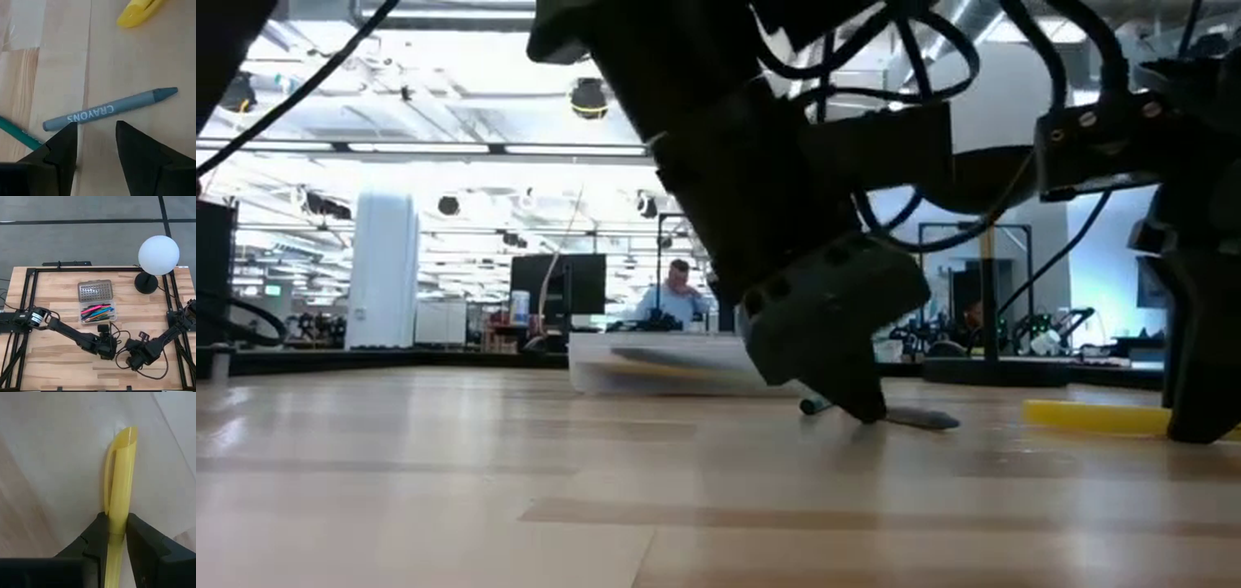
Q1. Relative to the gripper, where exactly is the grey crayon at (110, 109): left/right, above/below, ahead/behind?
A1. Right 0.8 centimeters, up 1.2 centimeters, forward 0.6 centimeters.

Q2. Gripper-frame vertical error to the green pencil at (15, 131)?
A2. Down 1.1 centimeters.

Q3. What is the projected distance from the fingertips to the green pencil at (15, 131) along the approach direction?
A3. Approx. 1.8 centimeters.

